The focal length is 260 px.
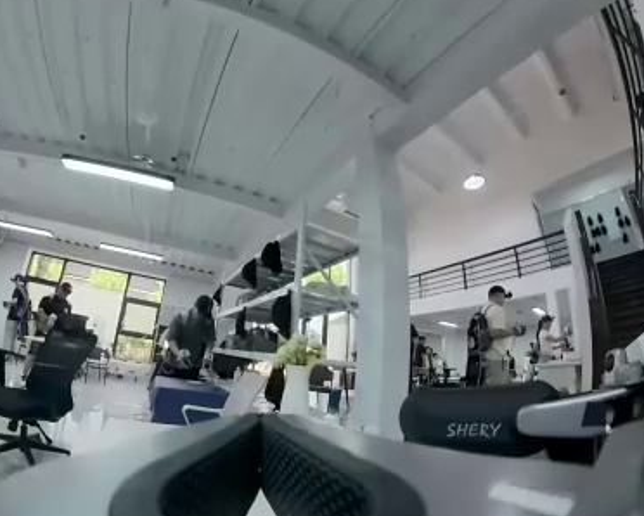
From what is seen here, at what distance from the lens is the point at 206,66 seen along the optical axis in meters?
1.665

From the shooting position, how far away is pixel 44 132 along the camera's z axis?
1.737 metres

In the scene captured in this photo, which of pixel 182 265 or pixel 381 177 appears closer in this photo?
pixel 381 177

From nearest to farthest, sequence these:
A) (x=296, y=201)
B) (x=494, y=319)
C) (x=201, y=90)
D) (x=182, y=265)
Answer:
(x=201, y=90) < (x=494, y=319) < (x=296, y=201) < (x=182, y=265)

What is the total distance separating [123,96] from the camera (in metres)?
1.711

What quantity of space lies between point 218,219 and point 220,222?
0.102 m

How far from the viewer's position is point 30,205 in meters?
2.797

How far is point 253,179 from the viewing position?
3.000 meters

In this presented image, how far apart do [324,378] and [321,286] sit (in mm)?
1774

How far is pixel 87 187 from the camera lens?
280.5cm

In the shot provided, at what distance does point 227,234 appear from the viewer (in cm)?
439.3

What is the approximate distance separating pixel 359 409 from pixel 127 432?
130.4 cm

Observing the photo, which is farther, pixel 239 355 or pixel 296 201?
pixel 296 201

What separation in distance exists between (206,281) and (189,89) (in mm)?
4045

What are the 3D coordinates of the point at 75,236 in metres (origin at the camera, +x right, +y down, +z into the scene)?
(-4.588, -0.557, 3.601)

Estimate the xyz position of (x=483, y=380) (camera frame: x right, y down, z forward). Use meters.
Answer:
(1.788, 1.237, 2.521)

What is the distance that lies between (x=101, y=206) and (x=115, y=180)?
36.13 inches

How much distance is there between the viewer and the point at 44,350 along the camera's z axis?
1183mm

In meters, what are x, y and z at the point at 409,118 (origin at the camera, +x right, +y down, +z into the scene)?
(0.693, -1.062, 1.938)

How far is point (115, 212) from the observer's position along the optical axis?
3451 millimetres

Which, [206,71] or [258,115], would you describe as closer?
[206,71]

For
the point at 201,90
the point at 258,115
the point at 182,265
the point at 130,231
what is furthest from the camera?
the point at 182,265

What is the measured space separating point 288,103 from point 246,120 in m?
0.424
